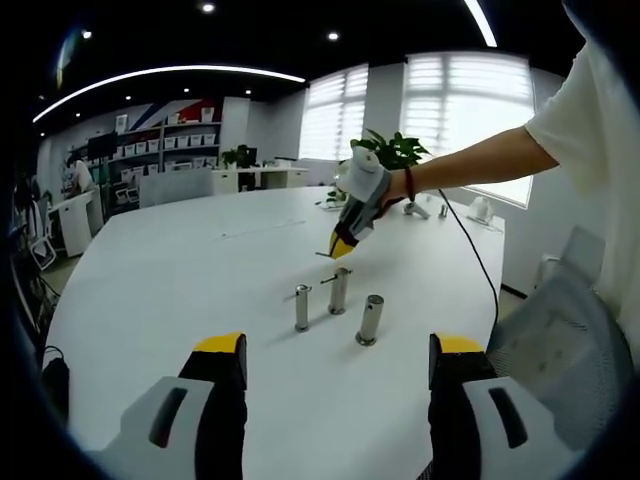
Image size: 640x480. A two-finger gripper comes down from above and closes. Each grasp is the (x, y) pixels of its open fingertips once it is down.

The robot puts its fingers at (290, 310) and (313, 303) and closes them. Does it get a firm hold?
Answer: Yes

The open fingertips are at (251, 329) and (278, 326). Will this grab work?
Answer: No

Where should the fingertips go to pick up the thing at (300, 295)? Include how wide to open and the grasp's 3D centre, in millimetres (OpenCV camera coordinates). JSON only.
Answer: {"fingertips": [[293, 301], [312, 314]], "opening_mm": 33, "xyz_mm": [-38, 76, 243]}

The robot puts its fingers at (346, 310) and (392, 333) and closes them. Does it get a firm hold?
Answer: Yes

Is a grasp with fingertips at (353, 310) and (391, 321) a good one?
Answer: Yes

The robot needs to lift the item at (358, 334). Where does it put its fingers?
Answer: [[350, 311], [391, 327]]

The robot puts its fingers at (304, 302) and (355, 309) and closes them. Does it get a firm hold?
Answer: No

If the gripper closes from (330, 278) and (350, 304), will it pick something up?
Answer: Yes

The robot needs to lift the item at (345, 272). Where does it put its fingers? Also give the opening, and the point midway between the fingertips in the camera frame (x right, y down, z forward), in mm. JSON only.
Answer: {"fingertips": [[327, 288], [350, 295]], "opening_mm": 33, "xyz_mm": [5, 64, 280]}

